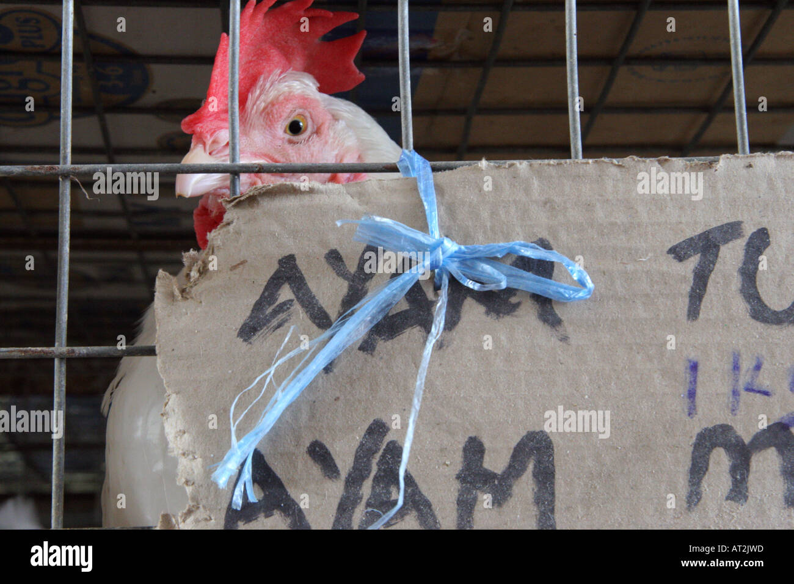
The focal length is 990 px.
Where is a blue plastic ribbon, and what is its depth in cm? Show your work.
Position in the image: (380, 303)
Endpoints: (212, 478), (526, 242)
Span in pixels = sqrt((526 - 212)**2 + (478 - 242)**2) = 393 px
True span ~ 18.0 cm
Depth = focal length * true span / span in pixels = 990 * 18.0 / 393 = 45.3 cm
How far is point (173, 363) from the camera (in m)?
0.455
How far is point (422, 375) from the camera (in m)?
0.452
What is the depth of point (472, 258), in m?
0.454
